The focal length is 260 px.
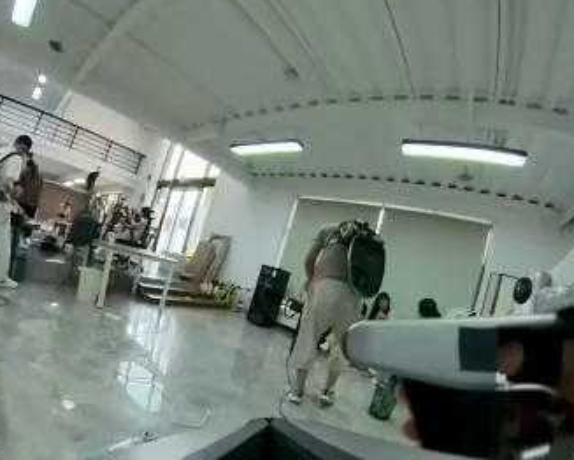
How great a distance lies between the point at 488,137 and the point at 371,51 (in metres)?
1.571

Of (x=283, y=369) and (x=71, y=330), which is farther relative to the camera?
(x=283, y=369)

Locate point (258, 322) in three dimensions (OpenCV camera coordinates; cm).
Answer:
(-50.1, 164.6, 452.4)

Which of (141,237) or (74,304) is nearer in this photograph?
(74,304)

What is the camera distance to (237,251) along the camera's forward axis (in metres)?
5.657

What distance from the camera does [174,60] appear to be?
2708 millimetres

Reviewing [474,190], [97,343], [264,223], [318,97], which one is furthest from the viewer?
[264,223]

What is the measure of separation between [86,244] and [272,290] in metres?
3.033

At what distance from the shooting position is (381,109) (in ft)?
8.668

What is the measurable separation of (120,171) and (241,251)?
12.835ft

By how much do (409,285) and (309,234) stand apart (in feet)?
6.621

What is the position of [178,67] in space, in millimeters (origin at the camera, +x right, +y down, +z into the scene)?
(-1209, -1939, 2834)

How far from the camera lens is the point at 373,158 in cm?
394.5

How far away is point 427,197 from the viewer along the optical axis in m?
4.156

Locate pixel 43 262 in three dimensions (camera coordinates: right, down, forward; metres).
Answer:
(-3.325, 0.277, 2.806)

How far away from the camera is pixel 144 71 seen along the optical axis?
9.607 feet

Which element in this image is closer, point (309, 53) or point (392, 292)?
point (309, 53)

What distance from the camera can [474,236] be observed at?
12.303 ft

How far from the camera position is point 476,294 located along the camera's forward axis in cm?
347.0

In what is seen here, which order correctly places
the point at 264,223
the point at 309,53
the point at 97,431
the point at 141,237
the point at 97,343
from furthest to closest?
the point at 264,223 > the point at 141,237 > the point at 309,53 > the point at 97,343 > the point at 97,431

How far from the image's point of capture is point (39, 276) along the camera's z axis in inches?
108.33

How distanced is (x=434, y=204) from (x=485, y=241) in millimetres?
978

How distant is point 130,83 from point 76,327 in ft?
10.463
